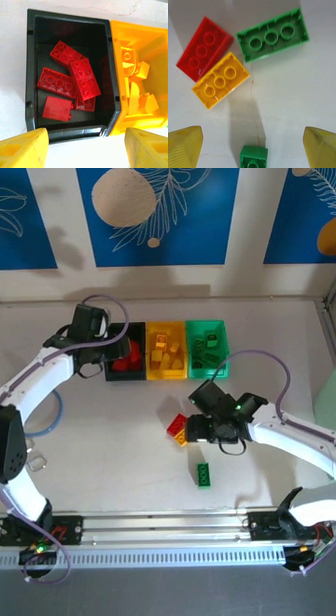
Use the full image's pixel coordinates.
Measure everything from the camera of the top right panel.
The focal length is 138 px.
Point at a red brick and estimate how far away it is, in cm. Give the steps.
Position in the image: (204, 52)
Endpoints: (185, 73), (220, 27)
Size in pixels = sqrt((220 - 185)**2 + (73 - 27)**2) = 58 px
Physical size ~ 6.4 cm
Depth = focal length * physical size / size in pixels = 138 * 6.4 / 58 = 15.2 cm
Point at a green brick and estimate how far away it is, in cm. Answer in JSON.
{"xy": [272, 35], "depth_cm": 13.3}
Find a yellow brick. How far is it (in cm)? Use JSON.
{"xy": [220, 80], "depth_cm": 15.0}
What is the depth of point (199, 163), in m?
0.199
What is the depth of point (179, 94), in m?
0.186
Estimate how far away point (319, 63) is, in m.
0.146
